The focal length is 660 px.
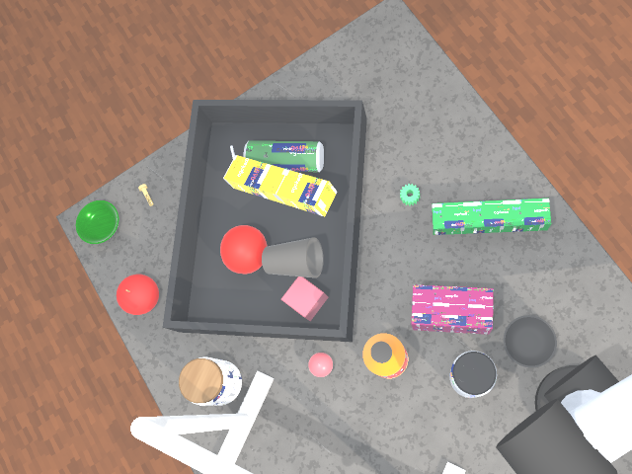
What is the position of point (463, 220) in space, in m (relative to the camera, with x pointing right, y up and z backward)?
(0.241, 0.027, -1.073)

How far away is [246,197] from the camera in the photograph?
3.919 feet

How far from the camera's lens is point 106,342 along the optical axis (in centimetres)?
204.0

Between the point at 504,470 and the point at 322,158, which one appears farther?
the point at 322,158

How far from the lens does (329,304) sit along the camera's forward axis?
111.9 centimetres

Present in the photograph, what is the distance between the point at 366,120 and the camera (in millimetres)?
1191

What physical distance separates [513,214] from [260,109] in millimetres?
468

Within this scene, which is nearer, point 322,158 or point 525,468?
point 525,468

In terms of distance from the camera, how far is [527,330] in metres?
1.05

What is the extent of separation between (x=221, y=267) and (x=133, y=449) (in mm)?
1021

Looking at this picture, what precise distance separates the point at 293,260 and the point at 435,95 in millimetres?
405

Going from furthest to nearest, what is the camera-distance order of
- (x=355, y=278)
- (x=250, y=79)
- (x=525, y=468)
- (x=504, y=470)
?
(x=250, y=79), (x=355, y=278), (x=504, y=470), (x=525, y=468)

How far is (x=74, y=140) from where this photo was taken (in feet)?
7.33

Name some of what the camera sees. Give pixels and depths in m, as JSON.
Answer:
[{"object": "box", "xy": [491, 216], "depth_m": 1.066}, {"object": "cup", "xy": [294, 259], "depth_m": 1.047}, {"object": "jar", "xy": [209, 381], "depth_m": 1.017}, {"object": "can", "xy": [287, 154], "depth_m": 1.143}]

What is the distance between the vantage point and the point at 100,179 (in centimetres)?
218.1

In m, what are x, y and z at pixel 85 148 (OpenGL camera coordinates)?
(-0.754, 0.290, -2.219)

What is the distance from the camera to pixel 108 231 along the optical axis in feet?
4.02

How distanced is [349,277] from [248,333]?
0.19 m
